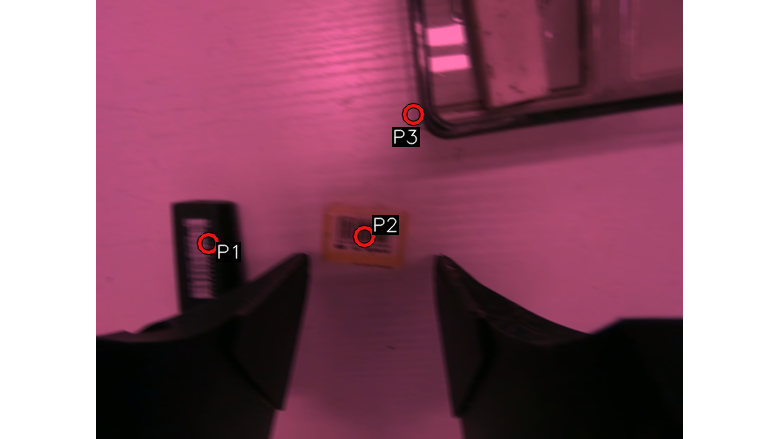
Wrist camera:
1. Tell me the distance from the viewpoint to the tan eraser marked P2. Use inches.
5.5
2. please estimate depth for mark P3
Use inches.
5.5
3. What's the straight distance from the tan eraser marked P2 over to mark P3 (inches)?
2.0
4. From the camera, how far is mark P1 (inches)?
5.5
